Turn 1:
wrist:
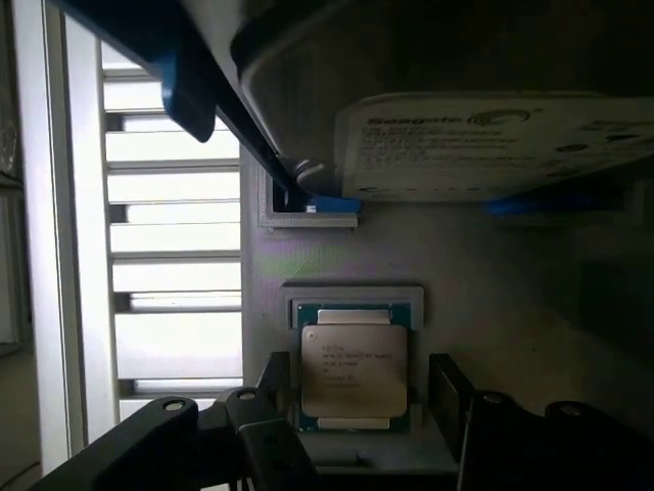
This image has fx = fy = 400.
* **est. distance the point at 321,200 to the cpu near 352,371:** 7cm
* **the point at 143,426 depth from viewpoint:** 9cm
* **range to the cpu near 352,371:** 16cm
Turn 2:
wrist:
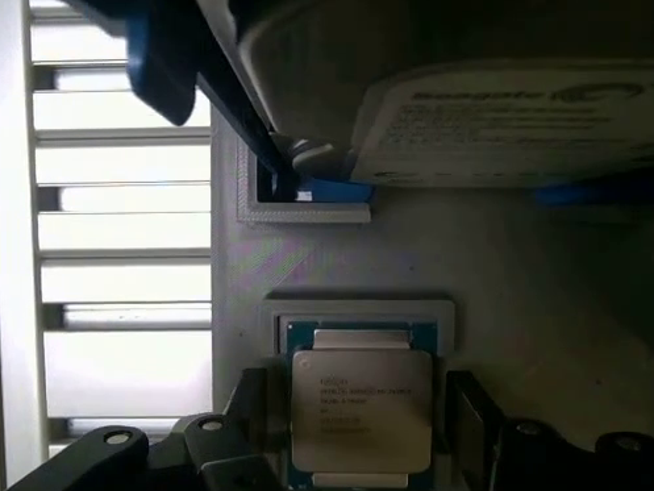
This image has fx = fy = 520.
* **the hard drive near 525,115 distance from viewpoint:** 6cm
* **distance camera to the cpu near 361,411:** 15cm
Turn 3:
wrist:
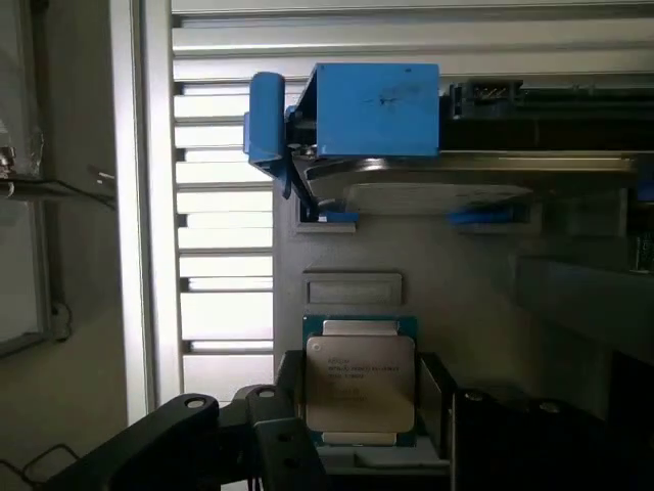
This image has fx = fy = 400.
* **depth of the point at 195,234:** 25cm
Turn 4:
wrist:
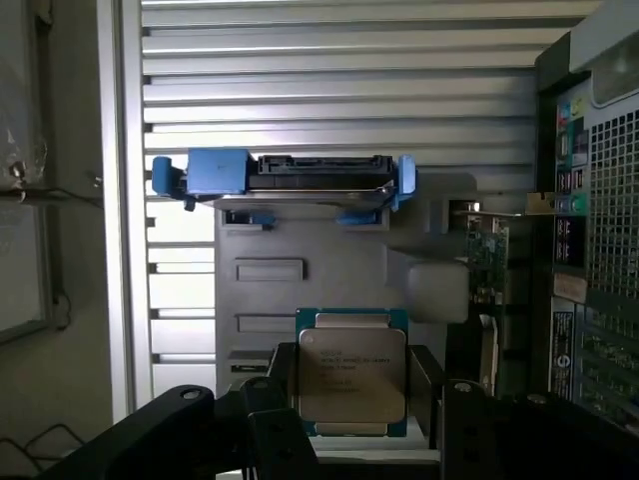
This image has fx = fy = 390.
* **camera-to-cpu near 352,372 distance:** 14cm
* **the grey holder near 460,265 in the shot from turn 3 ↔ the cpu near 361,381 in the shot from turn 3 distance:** 13cm
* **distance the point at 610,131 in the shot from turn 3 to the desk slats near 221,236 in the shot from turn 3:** 21cm
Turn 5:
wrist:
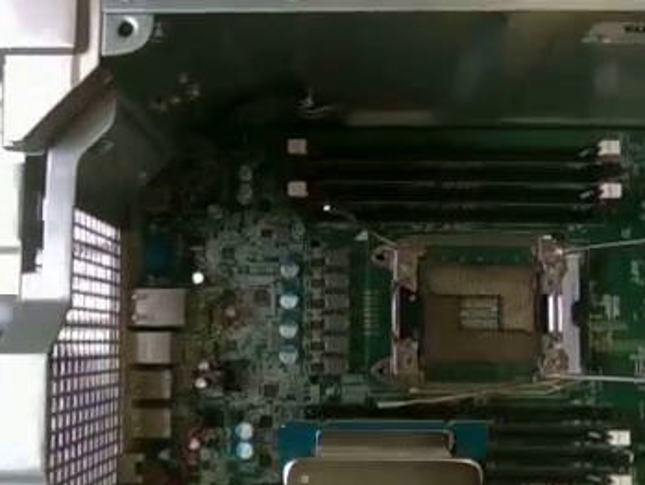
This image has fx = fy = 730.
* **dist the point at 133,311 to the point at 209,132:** 10cm
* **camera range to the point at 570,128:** 36cm
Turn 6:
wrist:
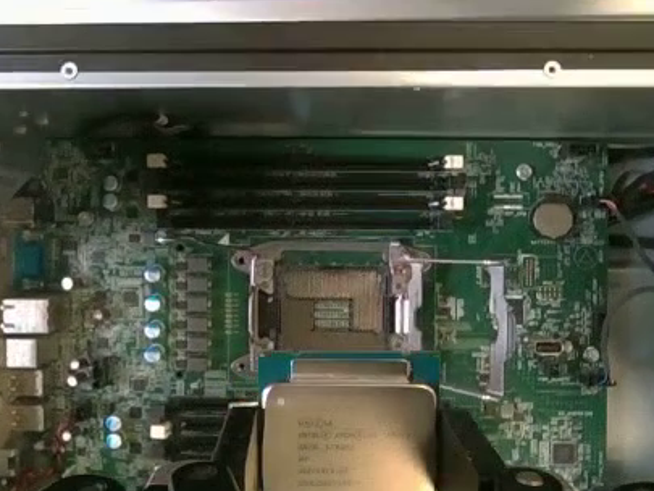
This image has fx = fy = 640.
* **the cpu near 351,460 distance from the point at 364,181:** 21cm
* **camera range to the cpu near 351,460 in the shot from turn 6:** 14cm
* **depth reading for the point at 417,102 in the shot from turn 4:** 33cm
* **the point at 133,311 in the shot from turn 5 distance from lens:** 33cm
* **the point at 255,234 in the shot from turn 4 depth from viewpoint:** 33cm
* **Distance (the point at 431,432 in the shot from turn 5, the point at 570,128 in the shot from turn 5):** 26cm
